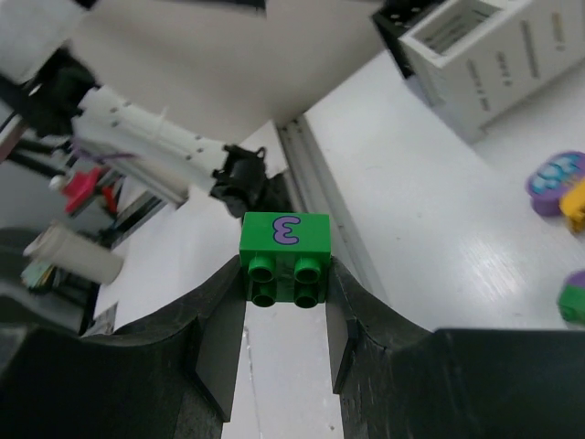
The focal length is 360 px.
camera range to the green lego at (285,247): 5 inches.
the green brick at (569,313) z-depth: 12 inches.
